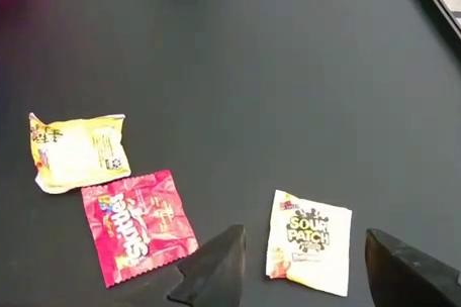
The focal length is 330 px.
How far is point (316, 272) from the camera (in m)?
0.28
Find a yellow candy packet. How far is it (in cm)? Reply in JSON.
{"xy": [77, 147], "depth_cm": 27.8}
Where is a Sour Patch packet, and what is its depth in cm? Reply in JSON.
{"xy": [308, 245], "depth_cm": 28.5}
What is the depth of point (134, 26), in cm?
37.7
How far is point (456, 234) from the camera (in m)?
0.33
